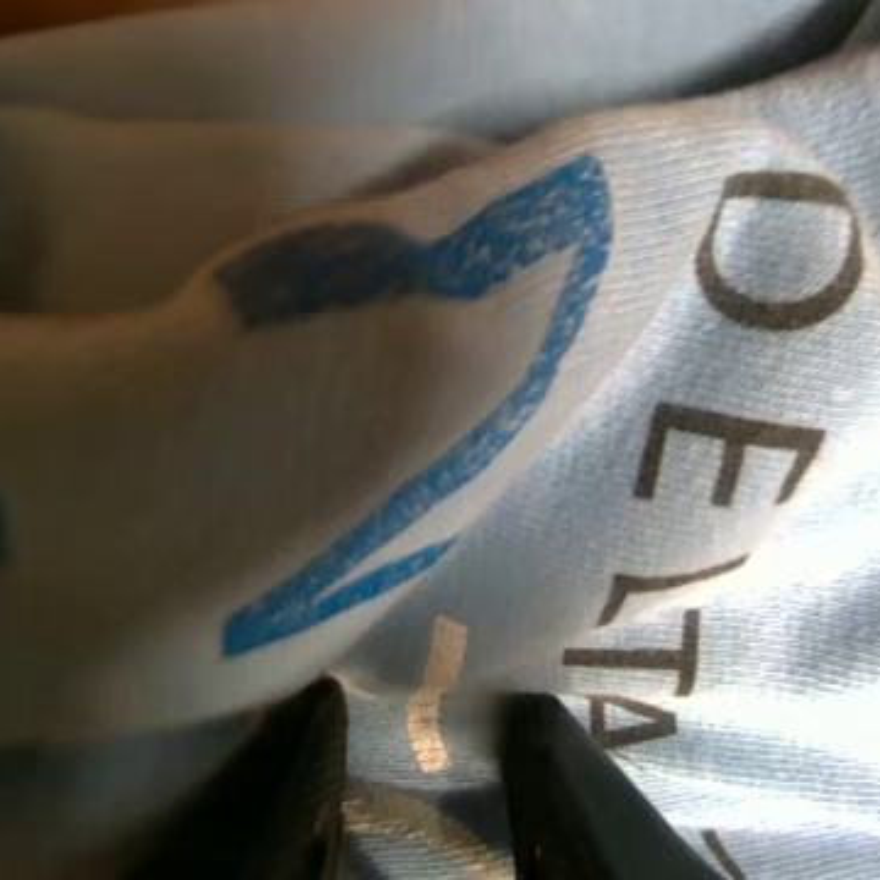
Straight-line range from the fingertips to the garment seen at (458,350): 0.046 meters.
